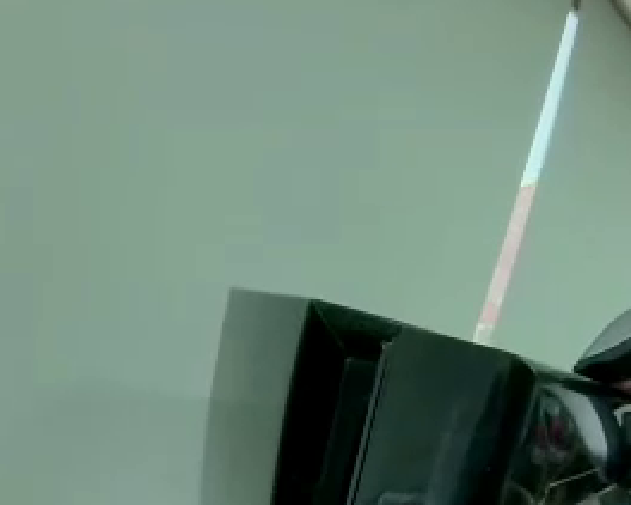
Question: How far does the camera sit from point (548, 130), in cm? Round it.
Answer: 99

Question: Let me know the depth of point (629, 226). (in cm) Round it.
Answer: 115

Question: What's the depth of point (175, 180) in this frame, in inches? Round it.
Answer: 27

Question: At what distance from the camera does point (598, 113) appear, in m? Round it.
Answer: 1.08

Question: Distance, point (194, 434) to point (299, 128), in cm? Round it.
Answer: 64

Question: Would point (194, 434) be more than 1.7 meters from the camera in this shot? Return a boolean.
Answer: false

